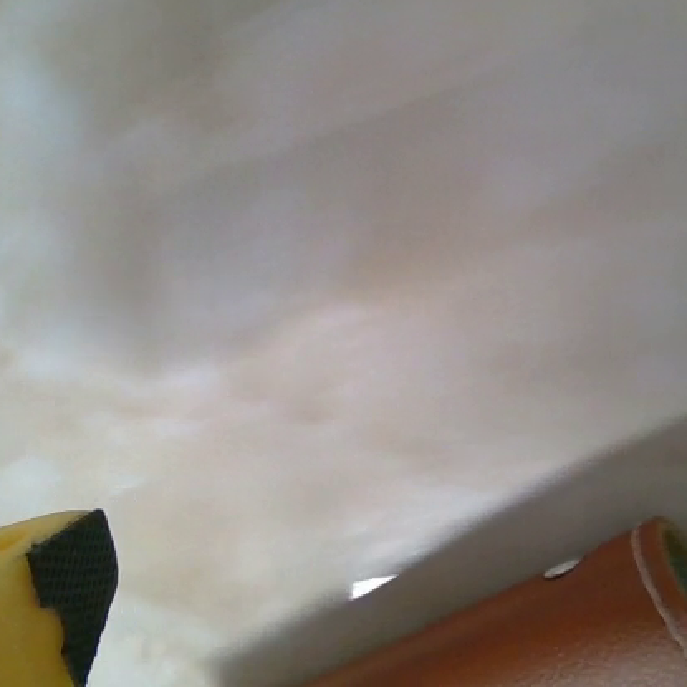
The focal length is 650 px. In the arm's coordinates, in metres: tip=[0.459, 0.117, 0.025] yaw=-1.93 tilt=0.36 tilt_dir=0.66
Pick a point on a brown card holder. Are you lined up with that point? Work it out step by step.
Brown card holder: at (636, 616)
Where the gripper would land: (454, 495)
Gap right in the picture: about 0.029 m
Gap up in the picture: about -0.006 m
Picture right, in the arm's axes = (cos(yaw), sin(yaw)) = (cos(-1.93), sin(-1.93)) = (-0.352, -0.936)
Picture up, in the arm's axes = (-sin(yaw), cos(yaw)) = (0.936, -0.352)
Move = gap right * picture right + gap up * picture up = 0.029 * (-0.352, -0.936) + (-0.006) * (0.936, -0.352) = (-0.016, -0.025) m
New position = tip + move = (0.459, 0.117) + (-0.016, -0.025) = (0.443, 0.092) m
Distance to move = sqrt((-0.016)^2 + (-0.025)^2) = 0.030 m
Lined up (within 0.02 m)? 0.030 >= 0.02, so no
